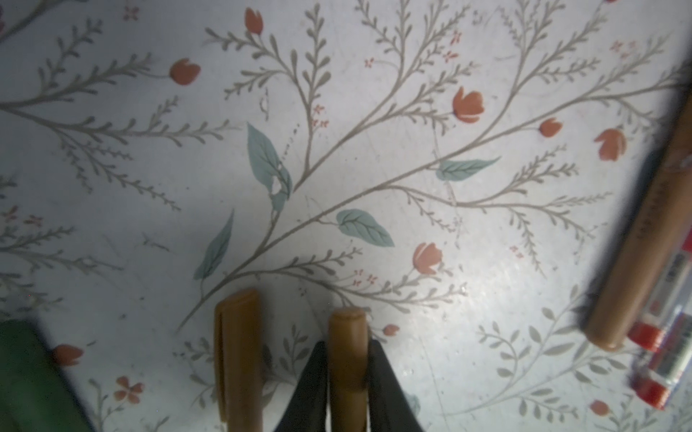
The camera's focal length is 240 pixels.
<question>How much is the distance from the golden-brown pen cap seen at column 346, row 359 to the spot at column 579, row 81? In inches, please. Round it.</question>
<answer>5 in</answer>
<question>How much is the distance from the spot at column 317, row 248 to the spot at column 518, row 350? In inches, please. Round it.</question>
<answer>4 in</answer>
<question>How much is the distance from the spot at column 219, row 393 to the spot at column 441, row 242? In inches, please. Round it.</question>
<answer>4 in</answer>
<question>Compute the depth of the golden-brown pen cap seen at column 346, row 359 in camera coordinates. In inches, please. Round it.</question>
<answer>3 in</answer>
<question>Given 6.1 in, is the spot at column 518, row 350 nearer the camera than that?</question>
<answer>yep</answer>
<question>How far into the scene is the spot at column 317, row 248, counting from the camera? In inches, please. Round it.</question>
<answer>4 in</answer>
